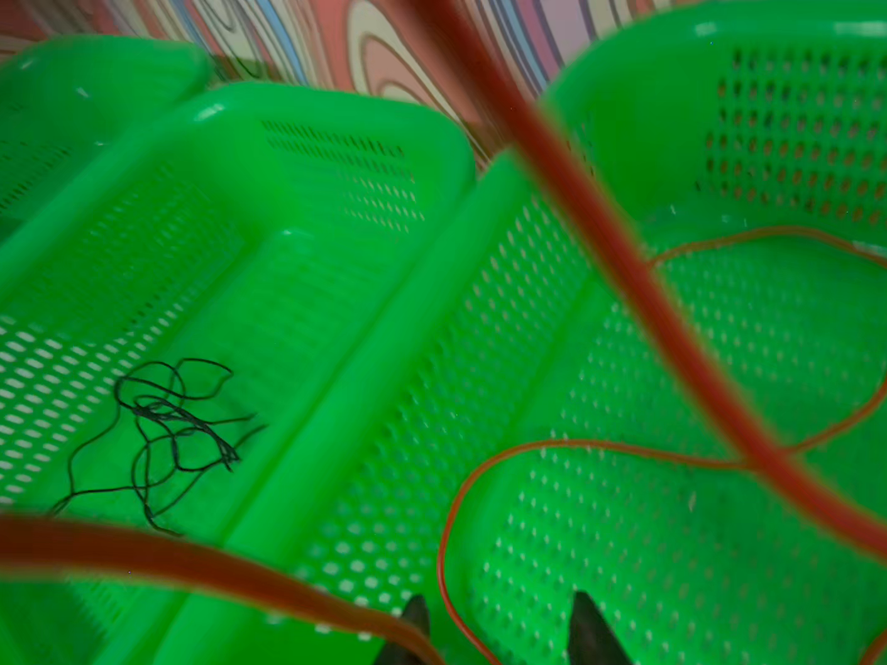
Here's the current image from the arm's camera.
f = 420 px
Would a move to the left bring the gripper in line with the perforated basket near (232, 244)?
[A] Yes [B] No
A

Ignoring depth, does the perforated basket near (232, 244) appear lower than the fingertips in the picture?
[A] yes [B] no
B

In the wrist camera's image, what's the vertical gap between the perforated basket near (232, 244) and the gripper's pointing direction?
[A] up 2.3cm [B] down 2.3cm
A

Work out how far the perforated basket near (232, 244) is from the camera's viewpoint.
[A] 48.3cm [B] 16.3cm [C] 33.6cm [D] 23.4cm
C

